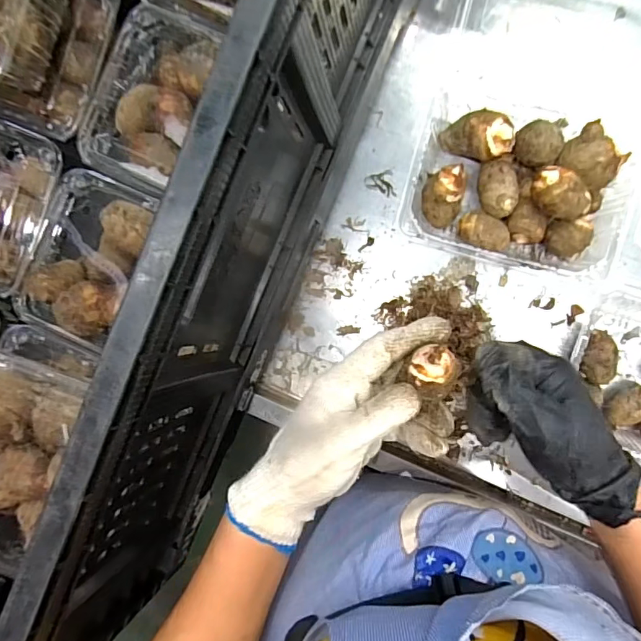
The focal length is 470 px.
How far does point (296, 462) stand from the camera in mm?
277

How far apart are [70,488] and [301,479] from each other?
0.12 m

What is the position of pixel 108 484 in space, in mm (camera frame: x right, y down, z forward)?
(-102, 80, 234)

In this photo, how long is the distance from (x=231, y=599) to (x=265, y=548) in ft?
0.11

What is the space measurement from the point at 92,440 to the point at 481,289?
0.33 meters

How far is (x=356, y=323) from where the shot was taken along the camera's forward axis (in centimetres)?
44.0

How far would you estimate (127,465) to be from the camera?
0.925 feet

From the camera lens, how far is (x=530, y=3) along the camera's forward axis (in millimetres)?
403

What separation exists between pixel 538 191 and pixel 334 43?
0.602 ft

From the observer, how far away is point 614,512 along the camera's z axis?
252 mm

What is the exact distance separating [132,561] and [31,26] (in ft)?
1.28

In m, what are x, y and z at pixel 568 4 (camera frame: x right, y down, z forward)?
(0.213, -0.269, 0.399)

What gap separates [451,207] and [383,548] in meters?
0.27

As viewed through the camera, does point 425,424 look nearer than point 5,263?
Yes

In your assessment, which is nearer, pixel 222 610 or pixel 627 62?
pixel 222 610

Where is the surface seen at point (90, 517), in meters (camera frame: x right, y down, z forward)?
(-0.109, 0.095, 0.231)

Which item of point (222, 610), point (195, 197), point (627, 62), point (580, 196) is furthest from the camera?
point (627, 62)

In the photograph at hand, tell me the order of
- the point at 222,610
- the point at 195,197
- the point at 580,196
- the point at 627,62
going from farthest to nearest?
the point at 627,62
the point at 580,196
the point at 222,610
the point at 195,197

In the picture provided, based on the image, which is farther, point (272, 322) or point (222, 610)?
point (272, 322)

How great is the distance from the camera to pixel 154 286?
0.684 ft

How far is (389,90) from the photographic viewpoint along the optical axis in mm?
424

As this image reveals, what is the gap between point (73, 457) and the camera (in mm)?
215

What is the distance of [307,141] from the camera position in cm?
34.6
